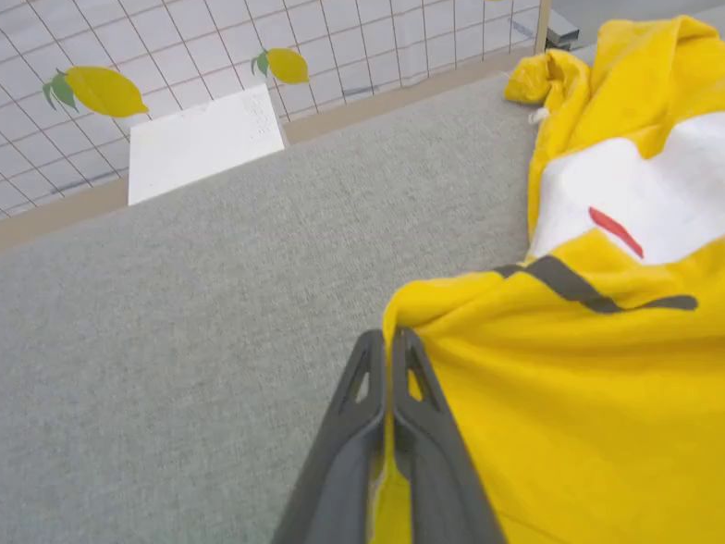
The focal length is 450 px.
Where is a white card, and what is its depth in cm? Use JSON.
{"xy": [203, 140], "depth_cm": 62.6}
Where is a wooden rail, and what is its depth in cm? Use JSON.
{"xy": [16, 227], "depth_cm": 73.3}
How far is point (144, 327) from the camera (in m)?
0.20
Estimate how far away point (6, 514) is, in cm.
15.9
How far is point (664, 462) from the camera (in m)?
0.12
